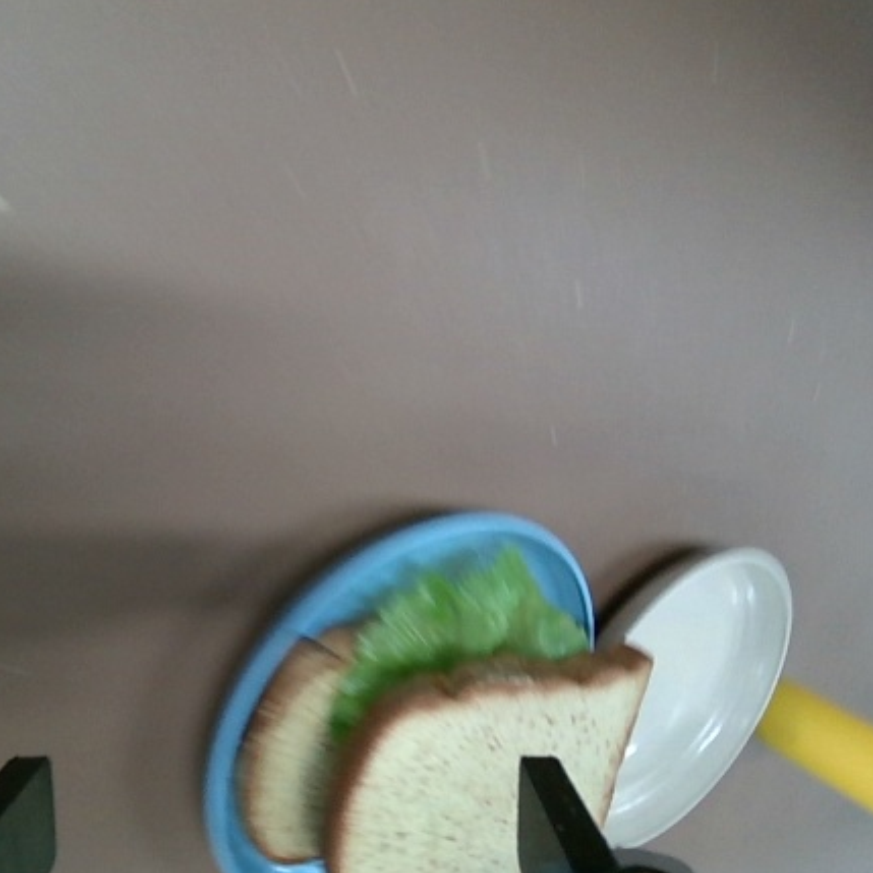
* **the lettuce at <438, 623> depth estimate:** 316 mm.
* **offset from gripper axis to the bread slice at <420, 843>:** 42 mm to the right, 93 mm down.
* **the bread slice at <420, 843> forward separation from the fingertips along the tool axis:** 133 mm.
